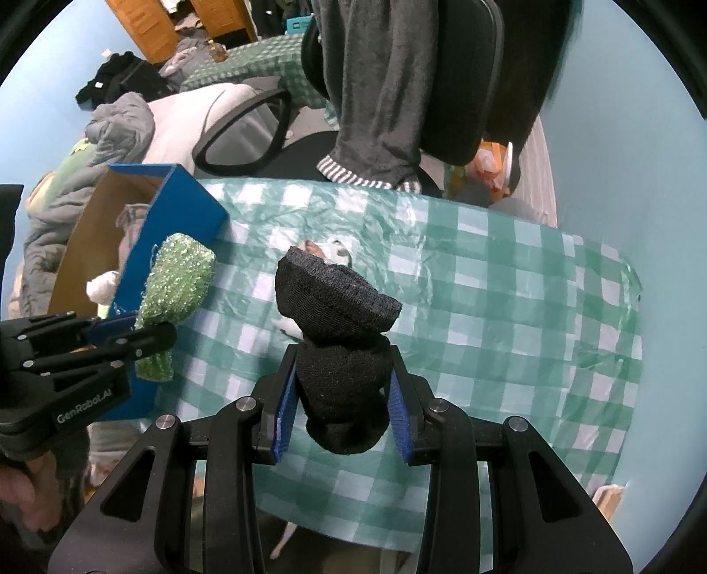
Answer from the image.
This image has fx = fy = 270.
1. Distance of the point at column 442, row 241 relative to the point at column 182, row 291, in centimetres?
24.0 centimeters
2. Can you tell how much farther the camera is from the point at column 483, row 200 than from the point at column 245, row 286, in centimetres?
6.0 centimeters
3. Tell me the depth offset from the point at column 370, row 371 to the point at column 182, row 291. (in centimetres)
4.9 centimeters
4. The point at column 370, row 371 and the point at column 245, row 286: distance, in centimetres?
23.5 centimeters
5. How far is the point at column 483, row 200 away from the point at column 356, row 281, in centimetres?
35.6 centimeters
6. Give the depth of the point at column 442, row 241 relative to the camera. (in centimetres)
26.8 centimeters
7. Give me the range from the camera to the point at column 193, row 137. (in centimetres)
81.2 centimeters
